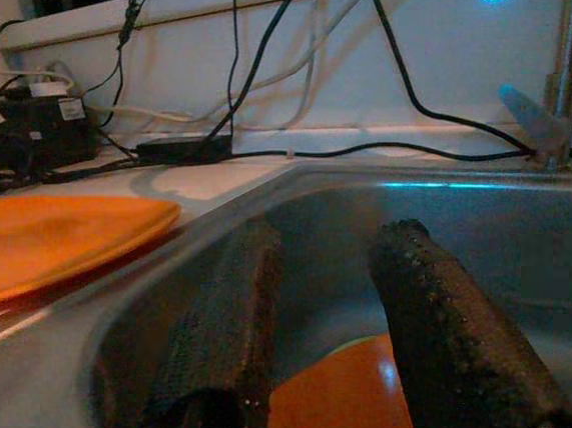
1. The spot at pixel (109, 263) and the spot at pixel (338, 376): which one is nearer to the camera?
spot at pixel (109, 263)
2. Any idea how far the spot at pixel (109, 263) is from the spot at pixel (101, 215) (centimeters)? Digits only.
9.5
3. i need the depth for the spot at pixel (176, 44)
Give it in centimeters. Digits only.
57.4
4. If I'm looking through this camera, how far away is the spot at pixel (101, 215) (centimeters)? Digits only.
34.4
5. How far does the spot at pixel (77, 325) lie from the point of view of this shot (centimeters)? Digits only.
20.1
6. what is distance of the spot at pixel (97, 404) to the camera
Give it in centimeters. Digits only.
16.0
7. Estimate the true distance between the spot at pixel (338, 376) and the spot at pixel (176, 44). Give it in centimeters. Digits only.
49.4
